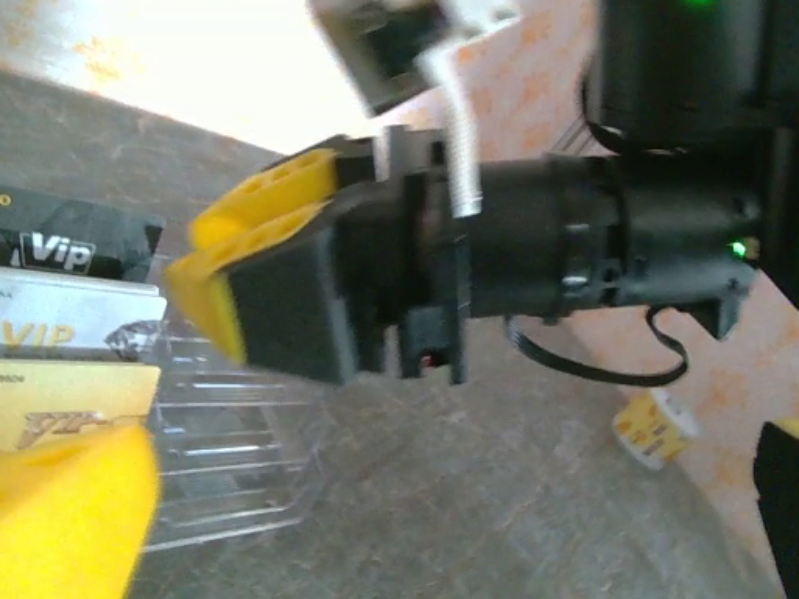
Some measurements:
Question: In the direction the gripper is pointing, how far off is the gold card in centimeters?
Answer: about 12.5 centimeters

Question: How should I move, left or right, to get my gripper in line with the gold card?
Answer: left

